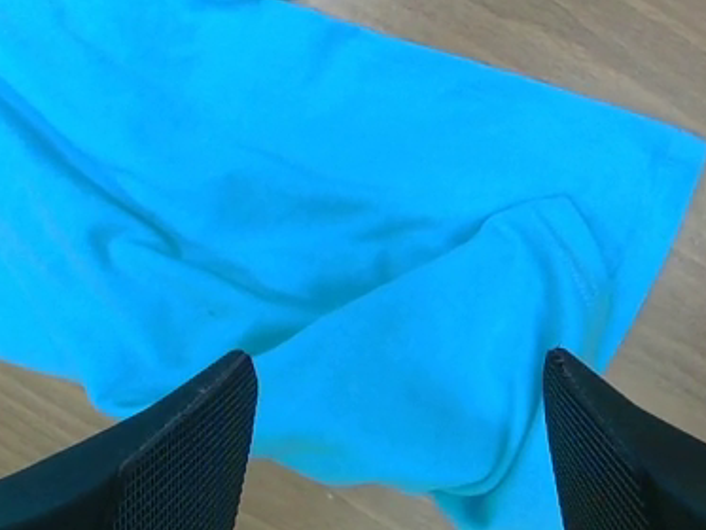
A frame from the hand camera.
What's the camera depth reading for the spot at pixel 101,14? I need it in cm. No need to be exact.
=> Close to 29 cm.
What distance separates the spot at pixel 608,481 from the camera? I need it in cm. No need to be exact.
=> About 9 cm from the camera.
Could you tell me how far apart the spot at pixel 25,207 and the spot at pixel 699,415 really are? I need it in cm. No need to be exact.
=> That's roughly 27 cm.
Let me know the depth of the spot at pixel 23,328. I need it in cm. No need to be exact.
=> Approximately 30 cm.
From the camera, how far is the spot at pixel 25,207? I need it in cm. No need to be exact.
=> Estimated at 30 cm.
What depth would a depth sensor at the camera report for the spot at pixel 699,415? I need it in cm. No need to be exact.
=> Maybe 28 cm.
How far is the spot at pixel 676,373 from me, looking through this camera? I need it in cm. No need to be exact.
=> Close to 28 cm.
